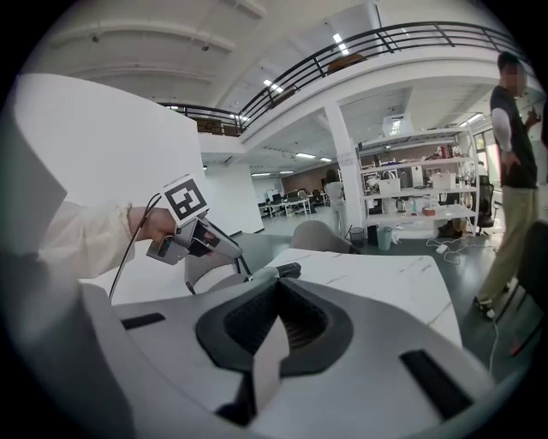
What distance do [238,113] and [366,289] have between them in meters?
4.47

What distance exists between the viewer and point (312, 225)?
101.7 centimetres

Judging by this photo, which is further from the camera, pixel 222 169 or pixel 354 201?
pixel 222 169

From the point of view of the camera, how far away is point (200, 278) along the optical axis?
1009 mm

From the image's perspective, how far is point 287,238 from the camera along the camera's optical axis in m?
3.26

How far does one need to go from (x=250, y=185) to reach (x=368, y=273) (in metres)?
4.86

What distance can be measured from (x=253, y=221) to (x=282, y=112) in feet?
11.97

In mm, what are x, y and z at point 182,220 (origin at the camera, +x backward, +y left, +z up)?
(-177, 150, -7)

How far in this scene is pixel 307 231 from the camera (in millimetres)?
1009

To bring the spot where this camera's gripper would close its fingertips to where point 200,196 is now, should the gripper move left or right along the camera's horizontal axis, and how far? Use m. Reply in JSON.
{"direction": "left", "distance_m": 0.120}

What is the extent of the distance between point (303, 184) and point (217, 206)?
4.51m

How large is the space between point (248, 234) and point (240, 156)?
2.48 metres

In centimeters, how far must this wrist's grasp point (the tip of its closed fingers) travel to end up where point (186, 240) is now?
16.5

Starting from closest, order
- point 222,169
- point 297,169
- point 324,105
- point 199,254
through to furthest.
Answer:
1. point 199,254
2. point 324,105
3. point 222,169
4. point 297,169

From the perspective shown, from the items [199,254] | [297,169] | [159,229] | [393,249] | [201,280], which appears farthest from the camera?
[297,169]

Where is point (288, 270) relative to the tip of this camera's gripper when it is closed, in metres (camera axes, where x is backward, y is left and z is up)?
(-0.350, -0.044, -0.149)

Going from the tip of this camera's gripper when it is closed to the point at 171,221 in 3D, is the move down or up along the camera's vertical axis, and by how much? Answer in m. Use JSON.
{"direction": "up", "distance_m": 0.044}

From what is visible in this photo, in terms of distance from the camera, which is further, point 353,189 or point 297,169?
point 297,169

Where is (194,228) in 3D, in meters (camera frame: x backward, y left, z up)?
(-0.189, 0.136, -0.020)

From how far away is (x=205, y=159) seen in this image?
3393 mm

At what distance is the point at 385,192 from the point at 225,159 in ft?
14.36

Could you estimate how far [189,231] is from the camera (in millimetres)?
187

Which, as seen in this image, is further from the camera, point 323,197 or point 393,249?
point 323,197

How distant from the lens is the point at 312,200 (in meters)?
6.62

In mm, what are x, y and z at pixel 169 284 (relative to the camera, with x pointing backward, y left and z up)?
(-825, 912, -575)

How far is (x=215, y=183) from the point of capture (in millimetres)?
3905

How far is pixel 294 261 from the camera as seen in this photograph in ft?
2.01
